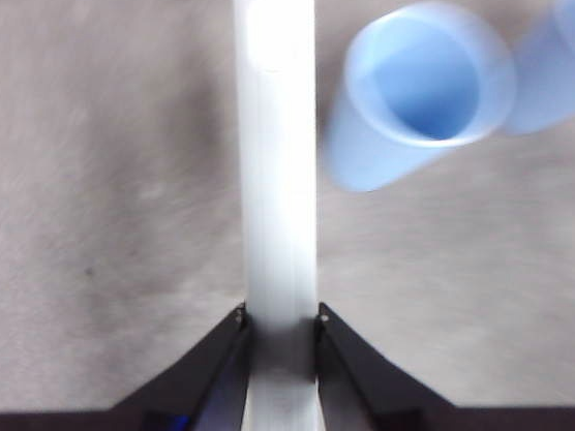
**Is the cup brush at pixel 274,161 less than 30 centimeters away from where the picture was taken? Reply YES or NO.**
YES

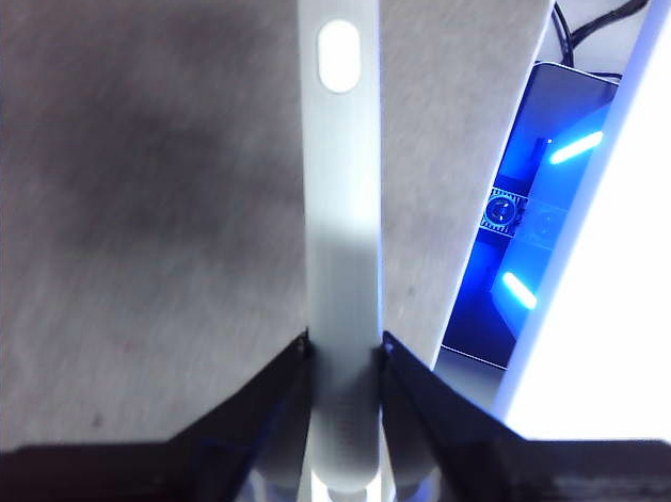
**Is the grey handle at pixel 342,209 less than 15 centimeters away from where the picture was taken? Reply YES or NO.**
YES

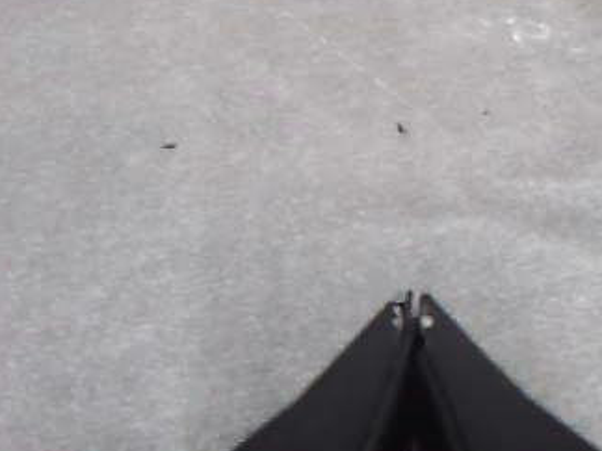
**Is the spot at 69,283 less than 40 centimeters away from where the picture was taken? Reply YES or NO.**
YES

